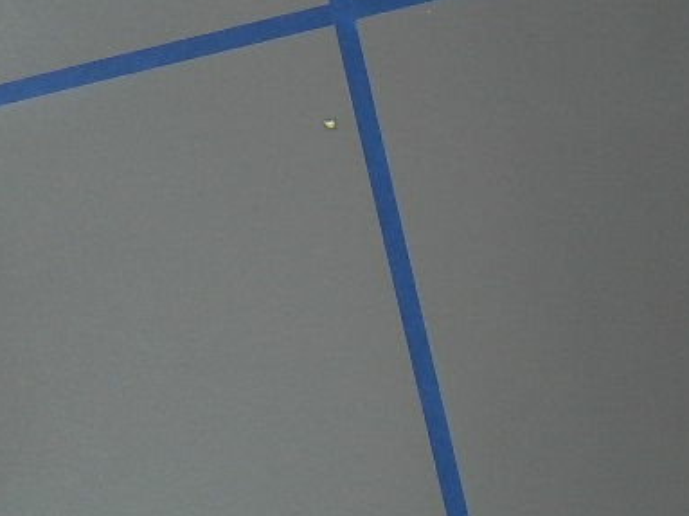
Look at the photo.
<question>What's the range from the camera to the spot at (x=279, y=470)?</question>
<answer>40.1 centimeters</answer>
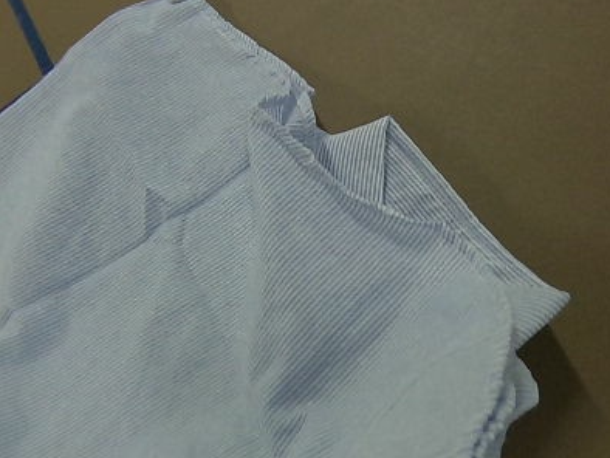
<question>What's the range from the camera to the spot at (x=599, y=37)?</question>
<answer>37.9 centimeters</answer>
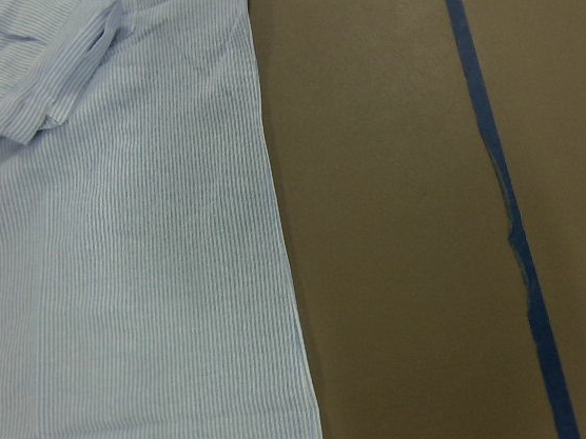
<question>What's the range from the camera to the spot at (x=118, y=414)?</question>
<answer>27.2 centimeters</answer>
